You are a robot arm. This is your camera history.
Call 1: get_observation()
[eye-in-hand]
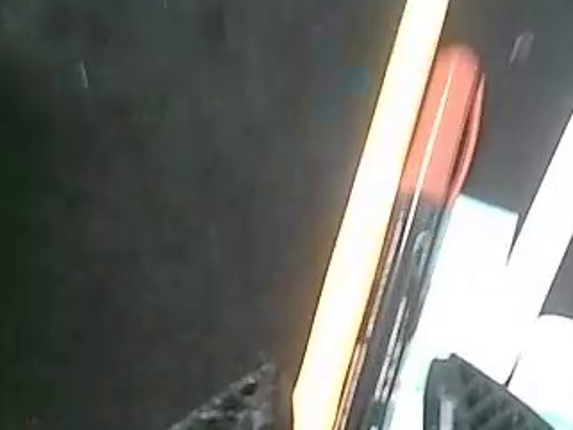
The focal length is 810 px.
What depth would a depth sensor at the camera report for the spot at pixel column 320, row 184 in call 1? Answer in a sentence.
The camera is separated from the spot at pixel column 320, row 184 in call 1 by 0.205 m.
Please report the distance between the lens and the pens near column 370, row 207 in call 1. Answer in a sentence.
The distance from the camera to the pens near column 370, row 207 in call 1 is 0.196 m.
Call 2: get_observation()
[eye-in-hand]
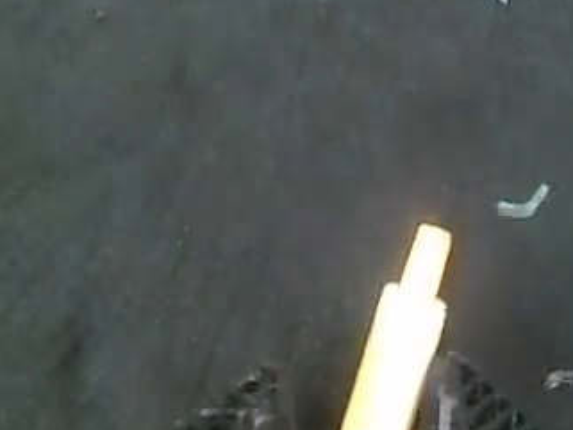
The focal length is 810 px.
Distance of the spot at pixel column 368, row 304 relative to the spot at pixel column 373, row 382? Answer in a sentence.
In the real scene, the spot at pixel column 373, row 382 and the spot at pixel column 368, row 304 are separated by 0.014 m, point to point.
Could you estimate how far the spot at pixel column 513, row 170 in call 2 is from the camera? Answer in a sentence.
Seen from the camera, the spot at pixel column 513, row 170 in call 2 lies at a depth of 0.132 m.
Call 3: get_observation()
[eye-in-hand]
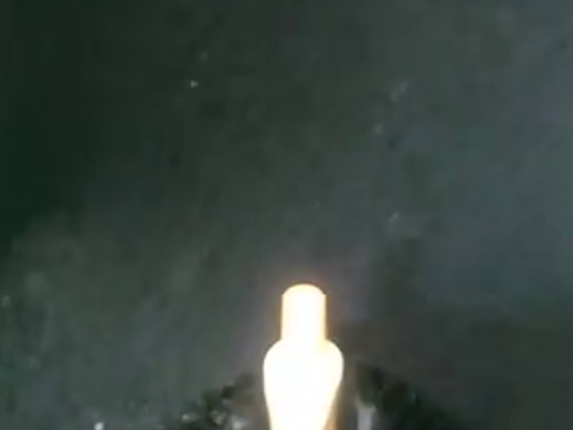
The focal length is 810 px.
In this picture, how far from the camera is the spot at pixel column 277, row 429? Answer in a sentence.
The camera's distance to the spot at pixel column 277, row 429 comes out to 0.129 m.
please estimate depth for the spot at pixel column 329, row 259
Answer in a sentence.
The spot at pixel column 329, row 259 is at a depth of 0.155 m.
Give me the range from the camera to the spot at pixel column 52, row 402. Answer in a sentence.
The spot at pixel column 52, row 402 sits 0.172 m from the camera.
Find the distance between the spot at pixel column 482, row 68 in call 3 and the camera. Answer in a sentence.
Seen from the camera, the spot at pixel column 482, row 68 in call 3 lies at a depth of 0.143 m.
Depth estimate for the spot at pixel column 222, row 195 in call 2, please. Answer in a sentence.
The spot at pixel column 222, row 195 in call 2 has a depth from the camera of 0.134 m.
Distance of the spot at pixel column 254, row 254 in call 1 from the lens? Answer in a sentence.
The distance between the lens and the spot at pixel column 254, row 254 in call 1 is 0.199 m.
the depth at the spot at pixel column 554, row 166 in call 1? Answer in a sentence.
The camera sees the spot at pixel column 554, row 166 in call 1 at a depth of 0.207 m.
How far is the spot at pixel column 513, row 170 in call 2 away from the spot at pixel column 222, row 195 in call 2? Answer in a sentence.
The 3D distance between the spot at pixel column 513, row 170 in call 2 and the spot at pixel column 222, row 195 in call 2 comes to 0.048 m.
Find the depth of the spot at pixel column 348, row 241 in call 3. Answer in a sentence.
The distance between the lens and the spot at pixel column 348, row 241 in call 3 is 0.154 m.
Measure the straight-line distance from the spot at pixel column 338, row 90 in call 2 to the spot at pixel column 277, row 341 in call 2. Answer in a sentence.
The real-world distance between the spot at pixel column 338, row 90 in call 2 and the spot at pixel column 277, row 341 in call 2 is approximately 0.043 m.
